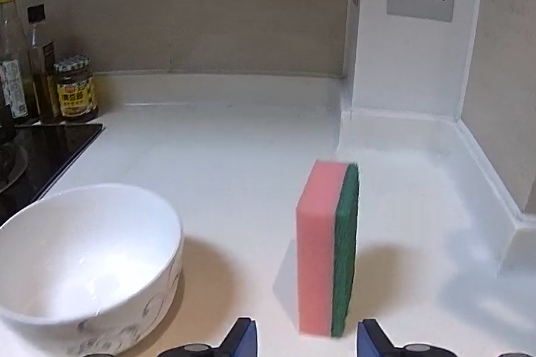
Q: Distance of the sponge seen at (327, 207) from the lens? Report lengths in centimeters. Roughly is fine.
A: About 29 cm.
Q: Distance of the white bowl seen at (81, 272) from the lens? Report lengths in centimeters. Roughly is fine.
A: About 35 cm.
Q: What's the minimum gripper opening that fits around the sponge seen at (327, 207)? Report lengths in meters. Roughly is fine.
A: That'd be about 0.04 m.
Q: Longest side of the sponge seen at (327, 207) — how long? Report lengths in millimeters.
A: Looks like 137 mm.
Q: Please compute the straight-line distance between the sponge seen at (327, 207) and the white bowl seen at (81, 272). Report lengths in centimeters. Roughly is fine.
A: It comes to 22 cm.
